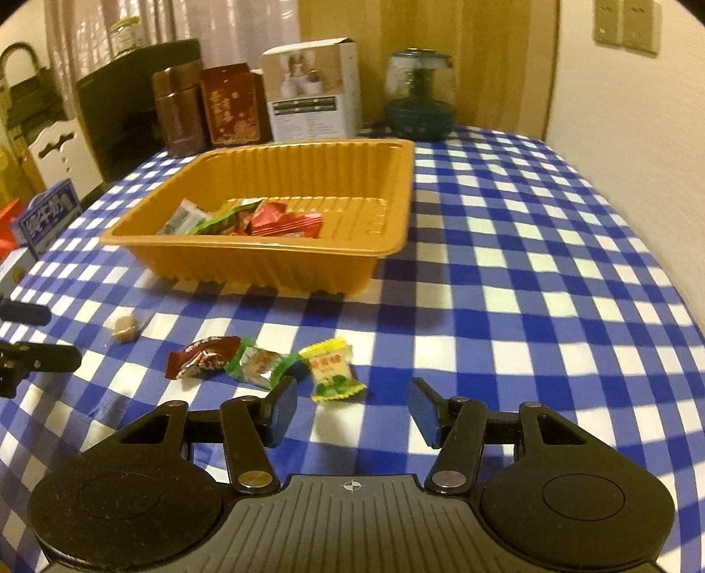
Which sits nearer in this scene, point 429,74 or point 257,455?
point 257,455

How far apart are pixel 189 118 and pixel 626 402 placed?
74.9 cm

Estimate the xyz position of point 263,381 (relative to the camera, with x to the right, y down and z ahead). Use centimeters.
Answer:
(-5.4, 4.6, 19.2)

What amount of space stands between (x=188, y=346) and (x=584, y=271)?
35.5cm

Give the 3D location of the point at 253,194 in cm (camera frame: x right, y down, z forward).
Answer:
(-12.5, -13.9, 38.9)

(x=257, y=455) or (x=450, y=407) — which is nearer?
(x=257, y=455)

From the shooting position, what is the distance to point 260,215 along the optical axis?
0.303 m

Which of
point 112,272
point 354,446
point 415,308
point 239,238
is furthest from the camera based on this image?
point 112,272

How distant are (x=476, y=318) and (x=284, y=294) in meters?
0.150

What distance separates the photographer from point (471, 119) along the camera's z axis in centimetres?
56.8

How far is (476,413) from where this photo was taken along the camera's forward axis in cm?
8.3

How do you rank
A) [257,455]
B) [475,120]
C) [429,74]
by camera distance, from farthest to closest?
[475,120] → [429,74] → [257,455]

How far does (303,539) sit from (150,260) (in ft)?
0.966

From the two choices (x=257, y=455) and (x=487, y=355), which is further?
(x=487, y=355)

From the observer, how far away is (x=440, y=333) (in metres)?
0.224

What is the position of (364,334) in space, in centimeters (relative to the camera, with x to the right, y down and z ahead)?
(0.9, 2.0, 22.7)

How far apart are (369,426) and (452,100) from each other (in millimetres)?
520

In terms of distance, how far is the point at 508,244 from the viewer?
297 mm

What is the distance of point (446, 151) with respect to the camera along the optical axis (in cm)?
48.0

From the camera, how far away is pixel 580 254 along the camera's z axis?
0.932 ft

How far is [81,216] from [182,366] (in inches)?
18.04

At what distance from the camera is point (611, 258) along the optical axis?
278 mm

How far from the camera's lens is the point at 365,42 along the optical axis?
1.567 ft
